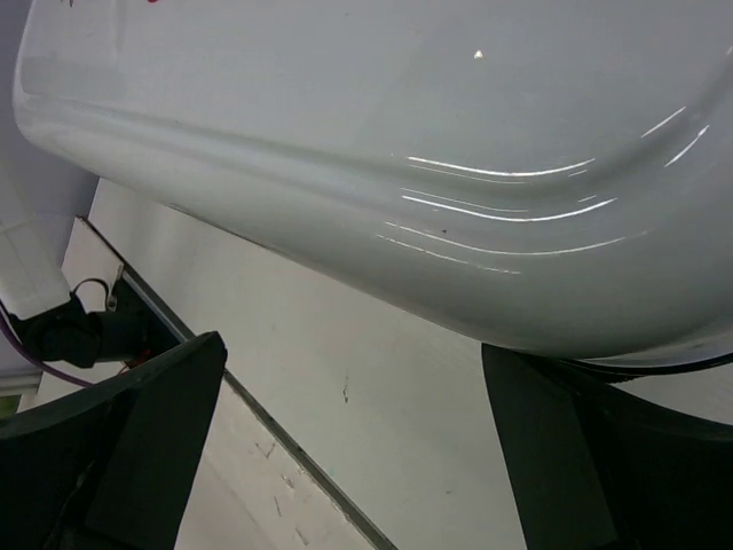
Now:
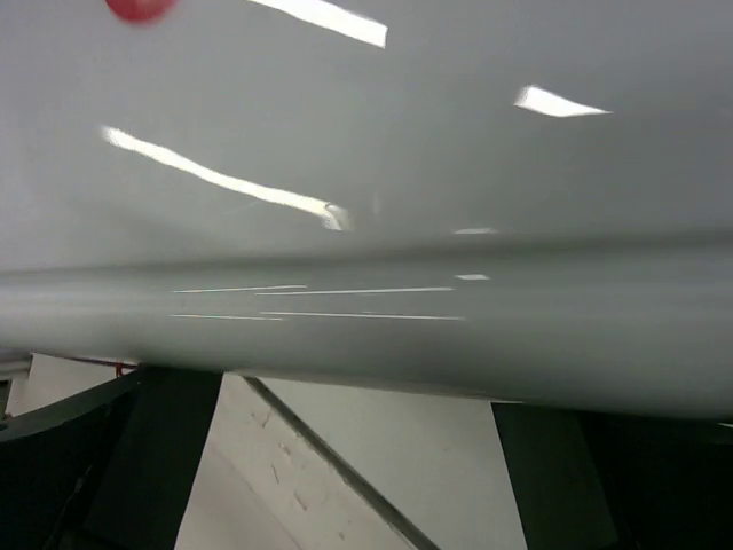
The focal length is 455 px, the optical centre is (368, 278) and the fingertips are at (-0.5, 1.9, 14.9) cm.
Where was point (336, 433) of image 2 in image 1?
[339, 468]
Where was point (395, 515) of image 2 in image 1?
out of view
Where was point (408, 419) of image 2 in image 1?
[409, 445]
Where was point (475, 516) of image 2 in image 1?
out of view
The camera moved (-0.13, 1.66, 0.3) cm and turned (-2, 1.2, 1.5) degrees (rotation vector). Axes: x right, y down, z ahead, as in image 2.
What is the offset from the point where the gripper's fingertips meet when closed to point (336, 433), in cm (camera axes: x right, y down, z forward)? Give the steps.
In image 1: (339, 468)
Lens distortion: small
With the camera's turn undone = (339, 468) rotated by (2, -1.2, -1.5) degrees = (335, 451)
Shift in y = 451 - 433 = 18 px
Pixels from centre = 451 - 278 = 173 px
Depth = (focal length × move down - pixels from centre × move ahead) / shift = (455 × 1.66 - 173 × 0.3) / 18 = (755.3 - 51.9) / 18 = 703.4 / 18 = 39.1 cm
Right of the camera = (x - centre x) × depth / focal length = (336 - 368) × 39.1 / 455 = -2.7 cm
Down from the camera = (y - centre y) × depth / focal length = (433 - 278) × 39.1 / 455 = 13.3 cm
From the fingertips = (right, down, depth) - fingertips = (-2.7, 13.3, 39.1) - (-0.5, 1.9, 14.9) = (-2.2, 11.4, 24.2) cm
Is that point where the fingertips would close? no
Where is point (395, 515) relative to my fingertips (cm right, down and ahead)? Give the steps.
In image 1: out of view, so can't triangulate
Depth ≈ 35.4 cm
Right of the camera ≈ 2.1 cm
Down from the camera ≈ 18.6 cm
From the fingertips = (right, down, depth) - fingertips = (2.1, 18.6, 35.4) - (-0.5, 1.9, 14.9) = (2.6, 16.7, 20.5) cm
Is that point where the fingertips would close? no
